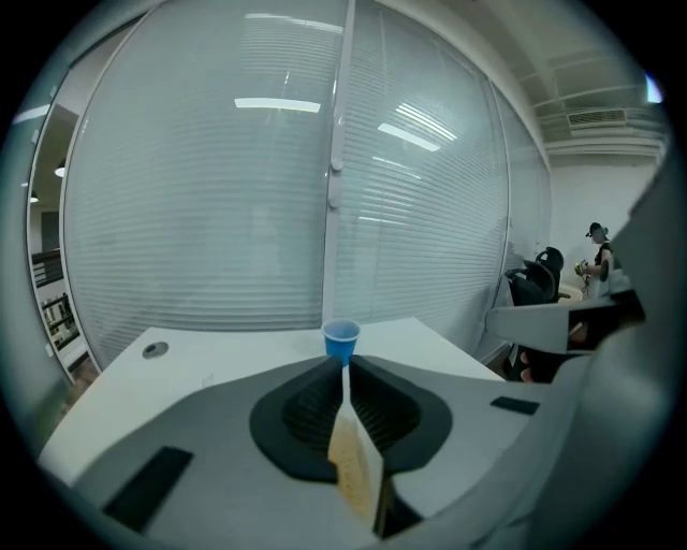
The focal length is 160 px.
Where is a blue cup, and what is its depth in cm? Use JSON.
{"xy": [341, 333], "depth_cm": 31.5}
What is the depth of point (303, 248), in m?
0.419
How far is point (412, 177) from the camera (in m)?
0.467
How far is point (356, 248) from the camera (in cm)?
47.2
